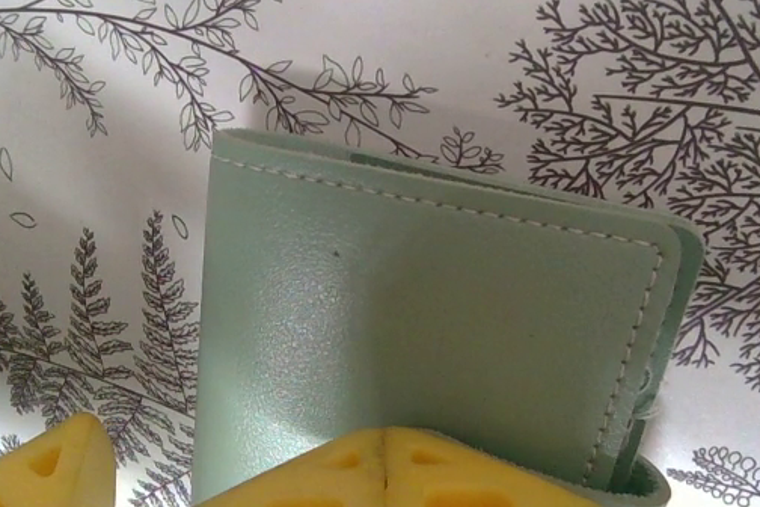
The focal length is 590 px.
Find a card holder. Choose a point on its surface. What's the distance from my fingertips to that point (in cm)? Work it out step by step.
Where the fingertips would meet: pixel (384, 456), depth ≈ 9.3 cm
Card holder: pixel (383, 291), depth ≈ 8.9 cm
Ahead = object depth - fingertip depth = 8.9 - 9.3 = -0.4 cm
Right of the fingertips ≈ 0.0 cm
Down from the fingertips ≈ -2.7 cm
Straight-line distance = √(ahead² + right² + down²) = √((-0.4)² + 0.0² + (-2.7)²) = 2.7 cm
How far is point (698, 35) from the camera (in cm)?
8.5
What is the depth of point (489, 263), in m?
0.08
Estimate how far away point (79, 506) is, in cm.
9.2
